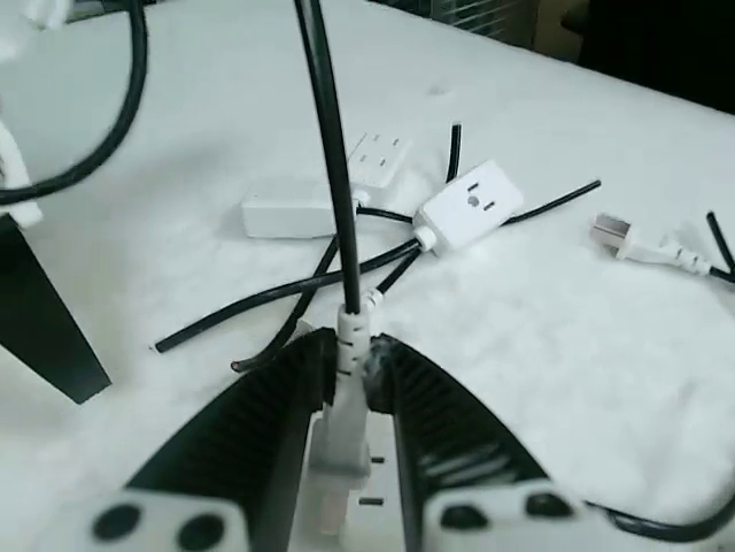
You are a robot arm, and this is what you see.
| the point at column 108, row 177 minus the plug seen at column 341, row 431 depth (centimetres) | 16 |
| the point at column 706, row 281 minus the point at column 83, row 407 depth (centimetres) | 5 |
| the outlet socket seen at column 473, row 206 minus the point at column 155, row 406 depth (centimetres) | 6 |
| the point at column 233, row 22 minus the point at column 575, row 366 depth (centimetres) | 27 |
